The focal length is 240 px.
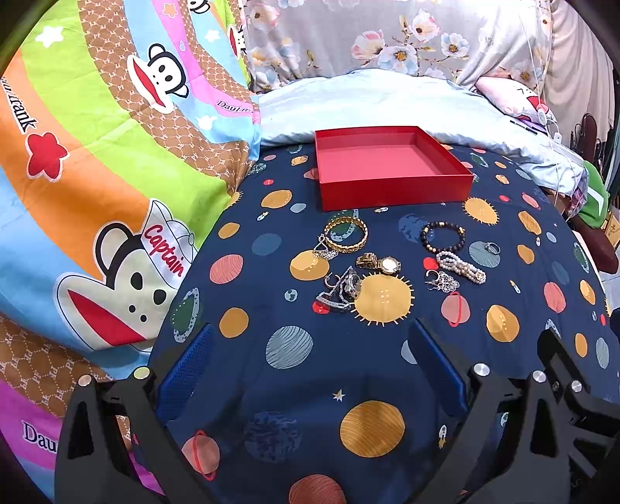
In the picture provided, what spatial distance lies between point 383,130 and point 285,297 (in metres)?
0.423

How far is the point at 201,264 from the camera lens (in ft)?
1.009

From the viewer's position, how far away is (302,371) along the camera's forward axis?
0.635 feet

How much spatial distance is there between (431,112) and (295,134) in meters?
0.452

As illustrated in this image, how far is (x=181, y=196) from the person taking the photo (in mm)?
306

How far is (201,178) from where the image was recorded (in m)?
0.363

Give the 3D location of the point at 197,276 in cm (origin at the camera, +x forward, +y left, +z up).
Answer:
(29.2, 15.1, -3.3)

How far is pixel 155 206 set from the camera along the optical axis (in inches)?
10.35

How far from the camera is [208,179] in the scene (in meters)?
0.377

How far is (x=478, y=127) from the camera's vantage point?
504mm

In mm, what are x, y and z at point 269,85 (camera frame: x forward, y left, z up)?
(1061, 221, 911)

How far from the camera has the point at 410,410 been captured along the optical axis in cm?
15.4

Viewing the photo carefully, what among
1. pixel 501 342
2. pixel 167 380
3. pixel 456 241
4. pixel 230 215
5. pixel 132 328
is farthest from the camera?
pixel 230 215

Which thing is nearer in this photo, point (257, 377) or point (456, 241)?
point (257, 377)

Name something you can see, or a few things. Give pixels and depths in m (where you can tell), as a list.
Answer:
- planet-print bed sheet (302,388): 0.182 m
- red box (388,171)

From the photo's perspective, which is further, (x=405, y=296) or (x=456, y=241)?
(x=456, y=241)

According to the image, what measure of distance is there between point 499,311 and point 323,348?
0.199m

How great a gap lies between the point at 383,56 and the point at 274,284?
1284 mm
